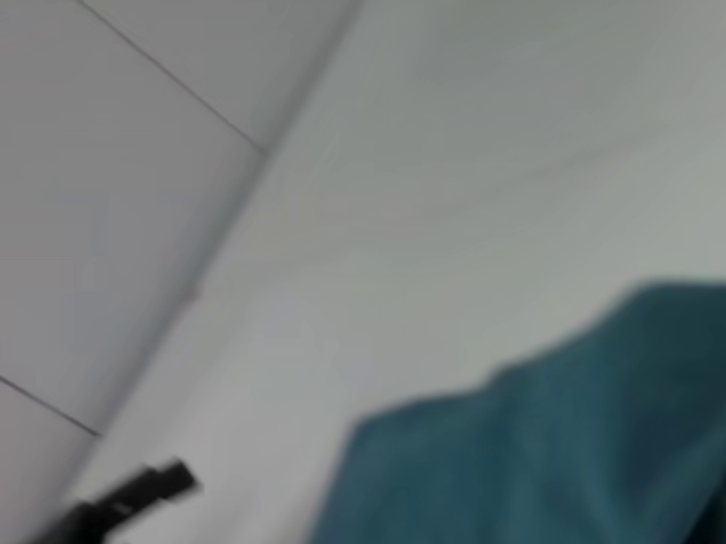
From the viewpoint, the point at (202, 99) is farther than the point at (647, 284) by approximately 67 cm.
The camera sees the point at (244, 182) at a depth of 111 cm.
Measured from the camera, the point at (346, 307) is 67 cm away.
